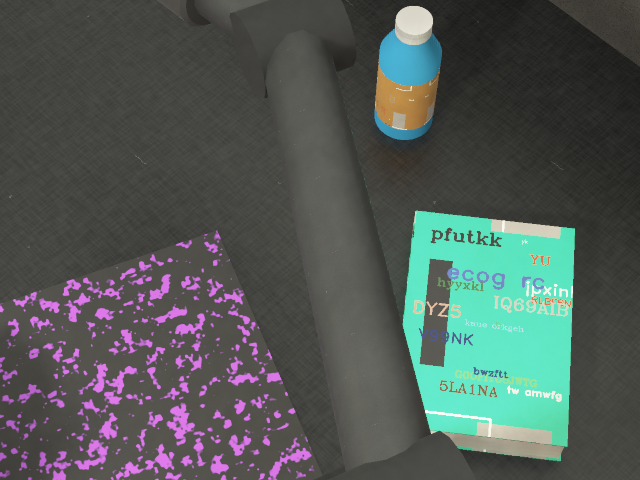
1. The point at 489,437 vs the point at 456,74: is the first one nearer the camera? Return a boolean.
True
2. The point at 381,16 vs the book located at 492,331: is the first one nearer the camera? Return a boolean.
False
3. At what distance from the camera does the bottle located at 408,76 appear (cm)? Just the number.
110.1
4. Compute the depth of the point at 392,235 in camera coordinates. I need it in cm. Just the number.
113.0
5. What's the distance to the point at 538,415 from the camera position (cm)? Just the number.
101.6
